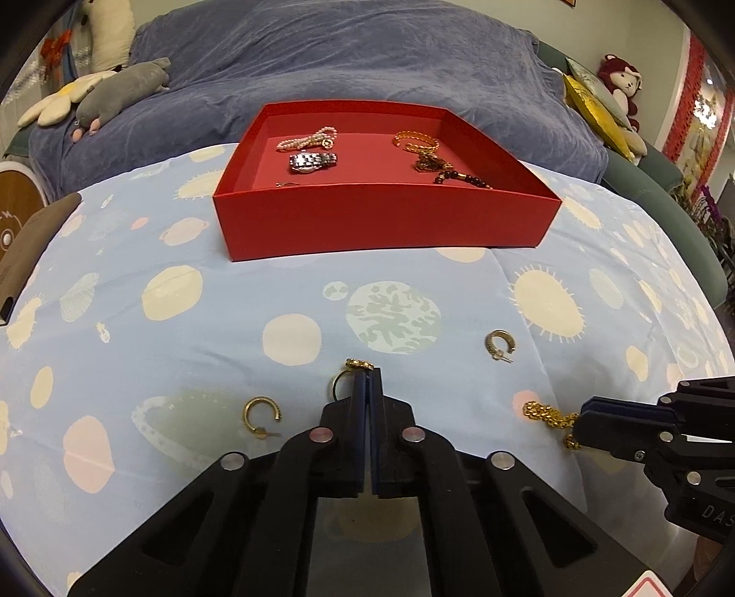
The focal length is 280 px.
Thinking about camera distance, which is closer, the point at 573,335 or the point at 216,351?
the point at 216,351

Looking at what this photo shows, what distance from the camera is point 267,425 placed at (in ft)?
0.36

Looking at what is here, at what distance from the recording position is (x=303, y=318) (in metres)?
0.15

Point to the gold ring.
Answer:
(358,365)

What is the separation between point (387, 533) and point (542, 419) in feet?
0.32

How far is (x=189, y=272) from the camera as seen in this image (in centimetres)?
15.8

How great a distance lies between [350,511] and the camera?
93mm

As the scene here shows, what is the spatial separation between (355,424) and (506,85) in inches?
53.42

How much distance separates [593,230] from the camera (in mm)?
263

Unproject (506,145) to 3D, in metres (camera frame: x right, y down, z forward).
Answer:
(0.433, -0.513, 0.712)

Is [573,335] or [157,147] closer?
[573,335]

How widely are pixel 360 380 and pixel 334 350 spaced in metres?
0.03

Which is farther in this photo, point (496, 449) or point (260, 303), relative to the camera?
point (260, 303)

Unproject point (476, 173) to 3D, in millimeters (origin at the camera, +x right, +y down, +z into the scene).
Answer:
(121, -152, 279)

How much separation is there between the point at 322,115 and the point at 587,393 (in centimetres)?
38.9

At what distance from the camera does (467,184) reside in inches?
10.33

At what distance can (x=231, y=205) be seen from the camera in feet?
0.44

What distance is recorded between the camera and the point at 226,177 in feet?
0.48

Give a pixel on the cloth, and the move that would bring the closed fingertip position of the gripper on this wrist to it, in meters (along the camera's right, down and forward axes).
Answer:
[183, 321], offset (-0.104, -0.027, 0.006)
